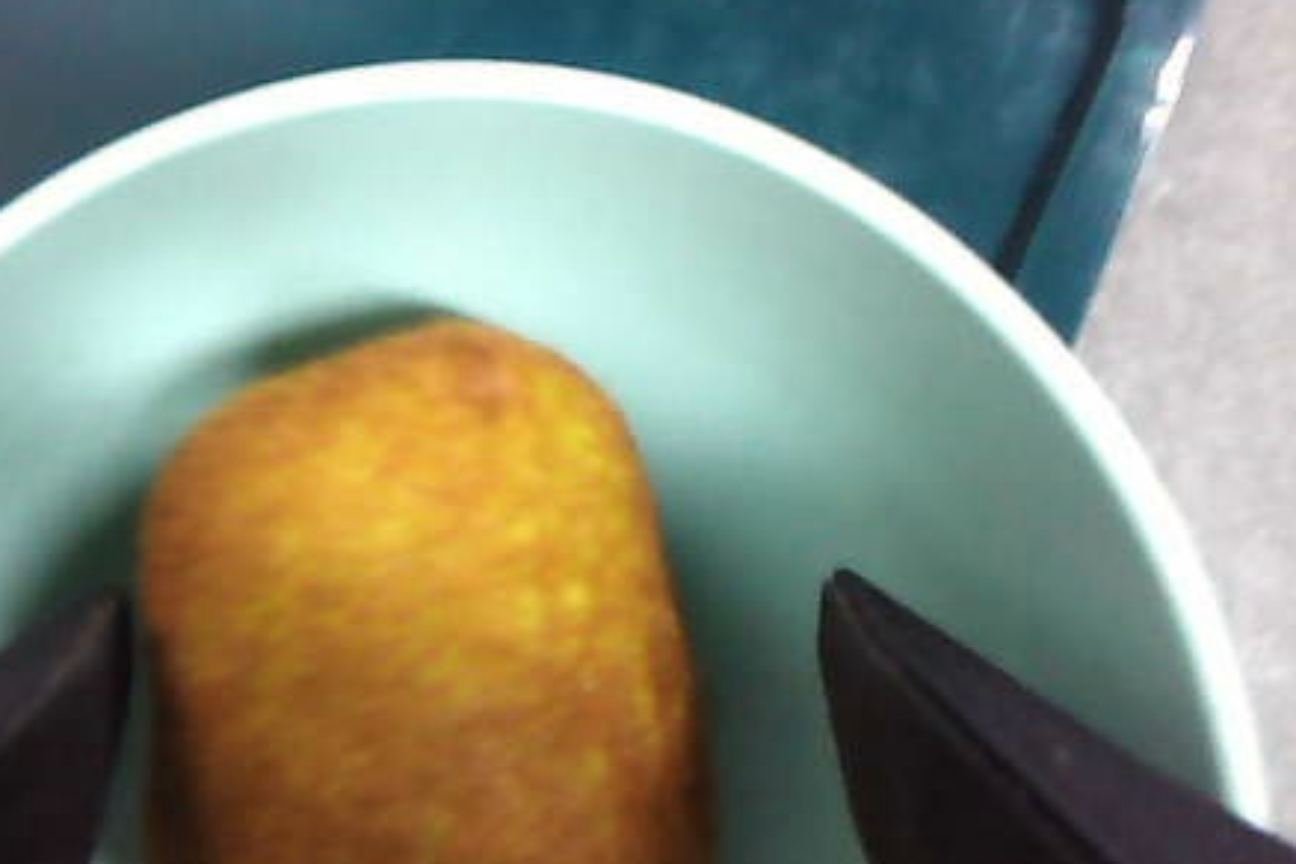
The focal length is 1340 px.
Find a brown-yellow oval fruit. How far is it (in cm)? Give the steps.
Location: (433, 682)
Edge pixels: (147, 667), (692, 657)
Apparent size = sqrt((692 - 147)**2 + (667 - 657)**2) = 545 px
Actual size ~ 5.0 cm
Distance from the camera = focal length * actual size / apparent size = 1340 * 5.0 / 545 = 12.3 cm
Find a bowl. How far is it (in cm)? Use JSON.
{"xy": [696, 176], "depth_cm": 12.6}
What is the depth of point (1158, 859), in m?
0.08
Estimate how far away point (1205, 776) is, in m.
0.10
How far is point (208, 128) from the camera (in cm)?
12.0
